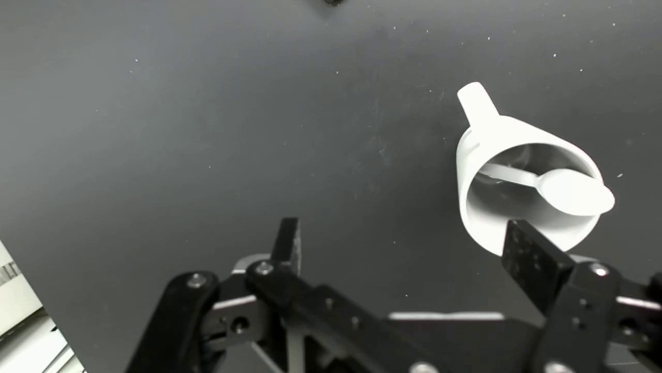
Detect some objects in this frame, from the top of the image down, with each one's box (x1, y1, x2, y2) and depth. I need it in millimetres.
- white mug: [456, 82, 603, 255]; 326 mm
- white spoon: [479, 163, 615, 216]; 250 mm

